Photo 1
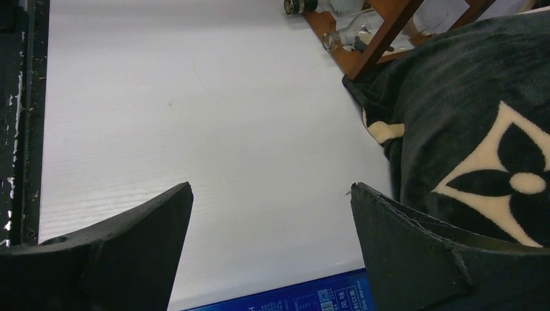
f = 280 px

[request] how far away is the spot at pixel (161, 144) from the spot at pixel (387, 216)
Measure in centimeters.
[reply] 31 cm
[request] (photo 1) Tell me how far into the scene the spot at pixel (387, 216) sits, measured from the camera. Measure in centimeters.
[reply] 10 cm
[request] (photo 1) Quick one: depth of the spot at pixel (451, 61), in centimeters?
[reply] 34 cm
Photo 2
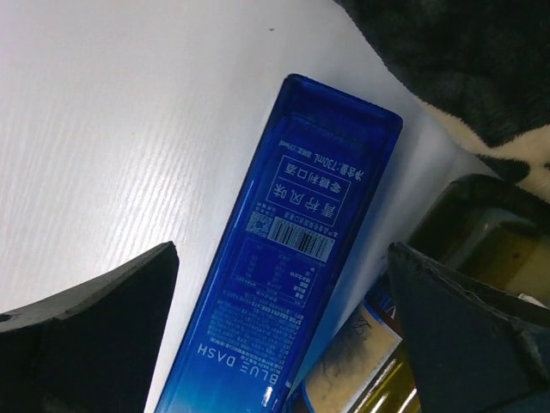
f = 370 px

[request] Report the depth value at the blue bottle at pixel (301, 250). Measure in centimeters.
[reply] 17 cm
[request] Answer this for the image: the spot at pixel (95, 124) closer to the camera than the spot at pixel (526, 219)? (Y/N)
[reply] N
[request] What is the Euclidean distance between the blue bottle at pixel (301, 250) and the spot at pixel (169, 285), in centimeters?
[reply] 6 cm
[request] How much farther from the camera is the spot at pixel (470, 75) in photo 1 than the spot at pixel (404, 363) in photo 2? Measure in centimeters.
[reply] 14 cm
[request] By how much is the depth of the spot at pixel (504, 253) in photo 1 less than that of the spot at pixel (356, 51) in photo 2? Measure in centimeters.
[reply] 17 cm
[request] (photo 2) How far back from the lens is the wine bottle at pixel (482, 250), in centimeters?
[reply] 17 cm
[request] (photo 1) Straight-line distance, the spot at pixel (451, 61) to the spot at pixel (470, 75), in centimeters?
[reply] 4 cm
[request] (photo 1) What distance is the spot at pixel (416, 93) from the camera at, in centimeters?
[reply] 37 cm
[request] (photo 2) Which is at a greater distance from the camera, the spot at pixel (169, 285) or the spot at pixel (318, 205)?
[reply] the spot at pixel (318, 205)
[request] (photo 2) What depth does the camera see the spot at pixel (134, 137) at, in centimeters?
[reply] 24 cm
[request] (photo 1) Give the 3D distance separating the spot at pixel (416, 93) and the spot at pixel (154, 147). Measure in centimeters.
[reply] 35 cm
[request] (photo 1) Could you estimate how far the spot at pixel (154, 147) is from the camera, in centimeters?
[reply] 35 cm
